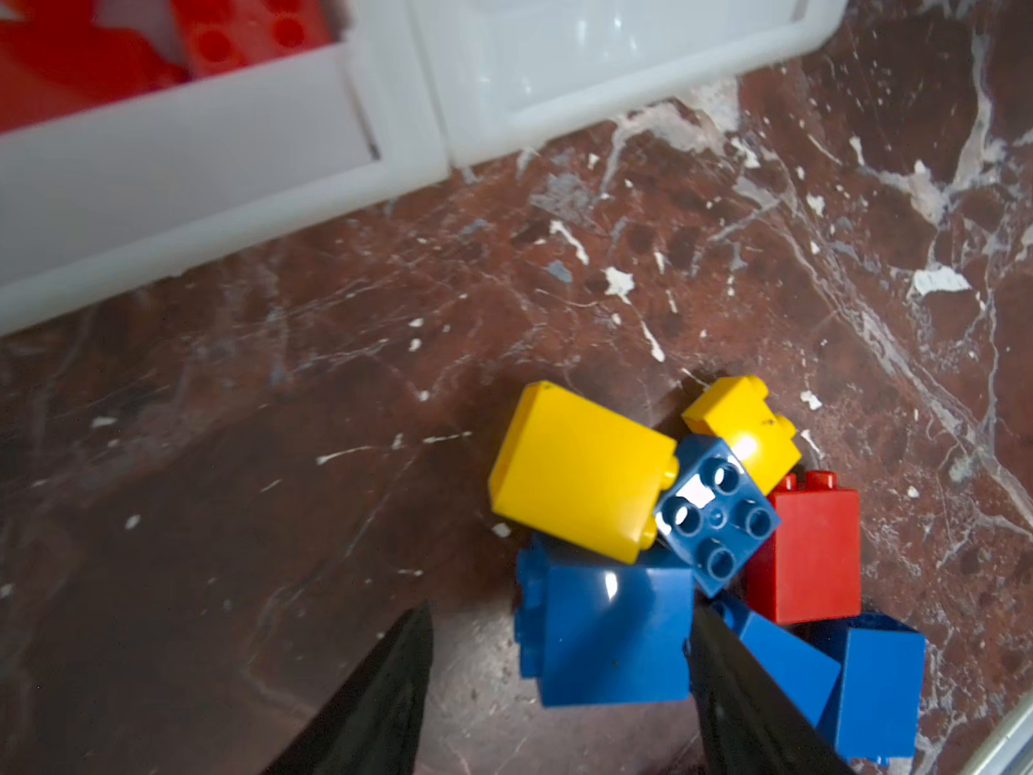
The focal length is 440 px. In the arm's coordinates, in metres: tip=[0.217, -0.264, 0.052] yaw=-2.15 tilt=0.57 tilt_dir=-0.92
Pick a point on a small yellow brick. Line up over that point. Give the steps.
Small yellow brick: pixel (743, 423)
Where the gripper would land: (550, 609)
Error right in the image ≈ 0.064 m
Error up in the image ≈ 0.042 m
Image right, in the arm's axes = (cos(yaw), sin(yaw)) = (cos(-2.15), sin(-2.15)) = (-0.547, -0.837)
Image up, in the arm's axes = (-sin(yaw), cos(yaw)) = (0.837, -0.547)
Move = error right × image right + error up × image up = 0.064 × (-0.547, -0.837) + 0.042 × (0.837, -0.547) = (0.000, -0.077) m
Goal = tip + move = (0.217, -0.264) + (0.000, -0.077) = (0.217, -0.341) m
Distance to move = √(0.000² + (-0.077)²) = 0.077 m
Lined up to begin with (within 0.02 m)? 0.077 ≥ 0.02, so no
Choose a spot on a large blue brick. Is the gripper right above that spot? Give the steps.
Large blue brick: pixel (607, 630)
Where the gripper would land: (550, 609)
Error right in the image ≈ 0.015 m
Error up in the image ≈ -0.006 m
Image right, in the arm's axes = (cos(yaw), sin(yaw)) = (cos(-2.15), sin(-2.15)) = (-0.547, -0.837)
Image up, in the arm's axes = (-sin(yaw), cos(yaw)) = (0.837, -0.547)
Move = error right × image right + error up × image up = 0.015 × (-0.547, -0.837) + (-0.006) × (0.837, -0.547) = (-0.013, -0.009) m
Goal = tip + move = (0.217, -0.264) + (-0.013, -0.009) = (0.204, -0.273) m
Distance to move = √((-0.013)² + (-0.009)²) = 0.016 m
Lined up (within 0.02 m)? 0.016 < 0.02, so yes
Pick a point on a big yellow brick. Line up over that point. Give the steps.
Big yellow brick: pixel (580, 476)
Where the gripper would land: (550, 609)
Error right in the image ≈ 0.008 m
Error up in the image ≈ 0.030 m
Image right, in the arm's axes = (cos(yaw), sin(yaw)) = (cos(-2.15), sin(-2.15)) = (-0.547, -0.837)
Image up, in the arm's axes = (-sin(yaw), cos(yaw)) = (0.837, -0.547)
Move = error right × image right + error up × image up = 0.008 × (-0.547, -0.837) + 0.030 × (0.837, -0.547) = (0.021, -0.023) m
Goal = tip + move = (0.217, -0.264) + (0.021, -0.023) = (0.238, -0.287) m
Distance to move = √(0.021² + (-0.023)²) = 0.031 m
Lined up to begin with (within 0.02 m)? 0.031 ≥ 0.02, so no
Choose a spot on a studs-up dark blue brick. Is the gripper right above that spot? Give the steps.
Studs-up dark blue brick: pixel (713, 514)
Where the gripper would land: (550, 609)
Error right in the image ≈ 0.051 m
Error up in the image ≈ 0.017 m
Image right, in the arm's axes = (cos(yaw), sin(yaw)) = (cos(-2.15), sin(-2.15)) = (-0.547, -0.837)
Image up, in the arm's axes = (-sin(yaw), cos(yaw)) = (0.837, -0.547)
Move = error right × image right + error up × image up = 0.051 × (-0.547, -0.837) + 0.017 × (0.837, -0.547) = (-0.014, -0.052) m
Goal = tip + move = (0.217, -0.264) + (-0.014, -0.052) = (0.203, -0.316) m
Distance to move = √((-0.014)² + (-0.052)²) = 0.054 m
Lined up (within 0.02 m)? 0.054 ≥ 0.02, so no
